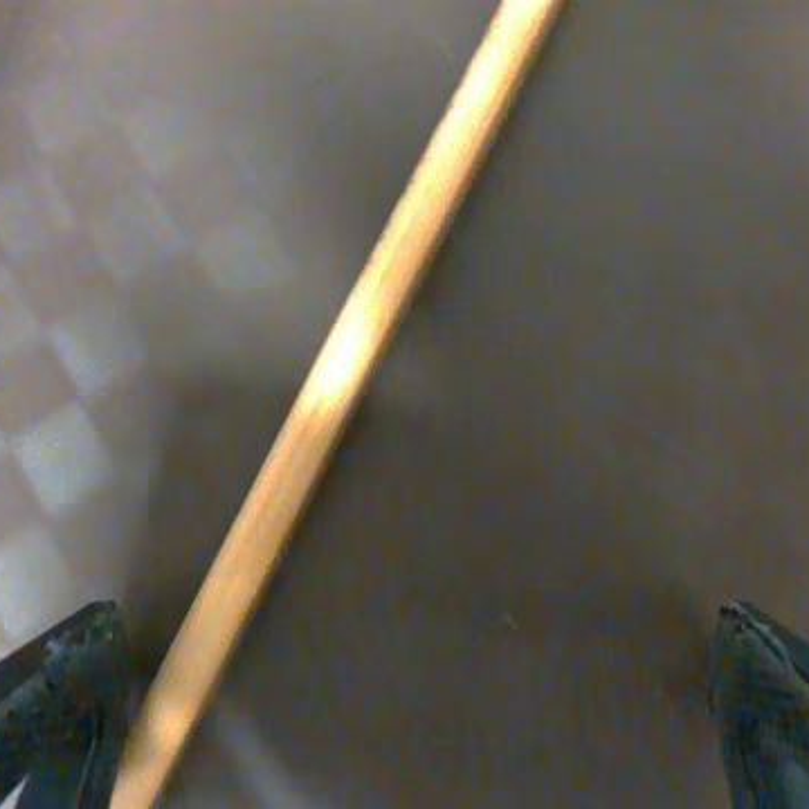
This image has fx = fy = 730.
What's the left-right separation from the fingertips to the thin wooden chopstick at 468,126 (centimetres)? -> Right by 0.6 centimetres
Do the fingers need to come up or go down in the wrist cam's view to aim at the thin wooden chopstick at 468,126? -> Up
Along the tool's pointing axis, how far past the tip is the thin wooden chopstick at 468,126 (centimetres)? -> 4.7 centimetres
